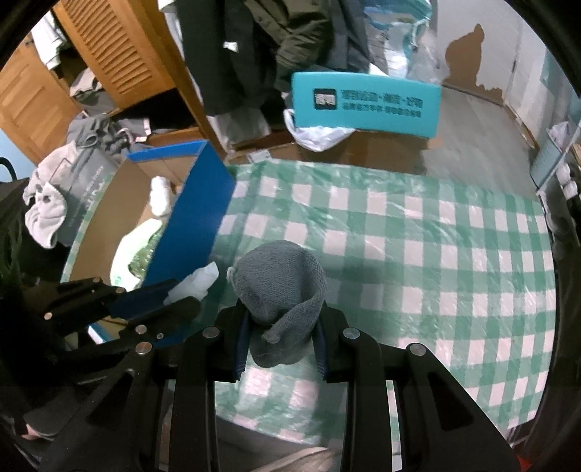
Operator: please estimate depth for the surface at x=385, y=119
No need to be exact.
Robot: Approximately 16 in.
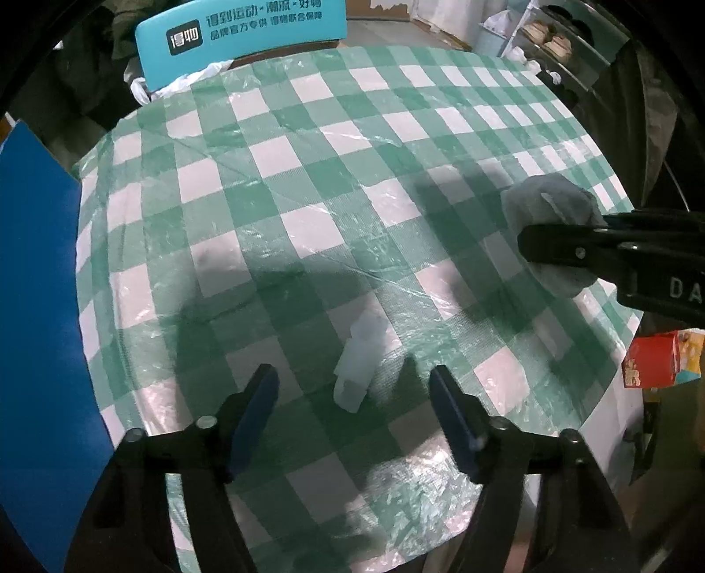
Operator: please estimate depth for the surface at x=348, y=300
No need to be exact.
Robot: Approximately 6 in.
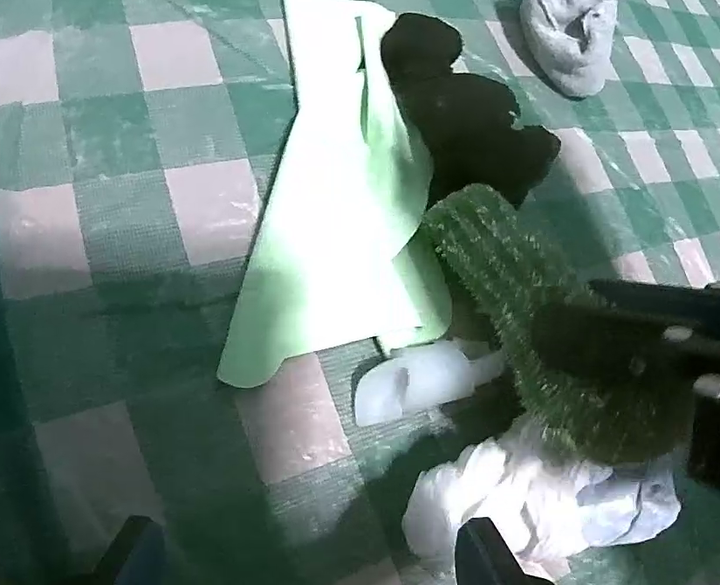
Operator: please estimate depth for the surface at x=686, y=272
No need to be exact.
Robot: Approximately 10 in.
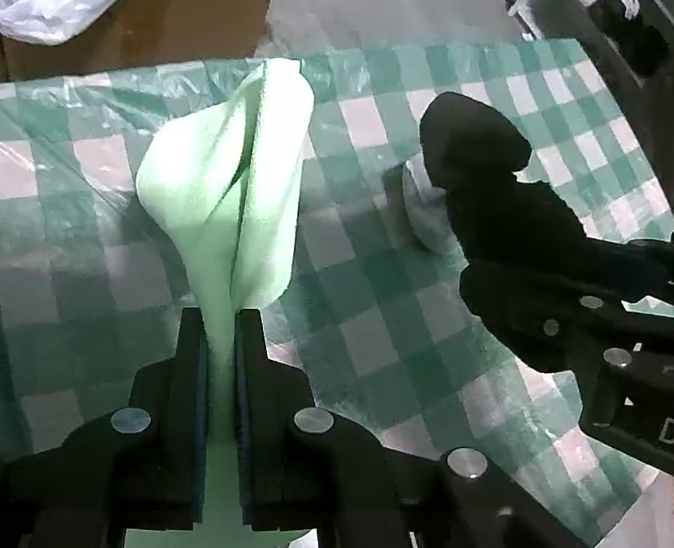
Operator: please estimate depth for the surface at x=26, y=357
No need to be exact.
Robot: Approximately 8 in.
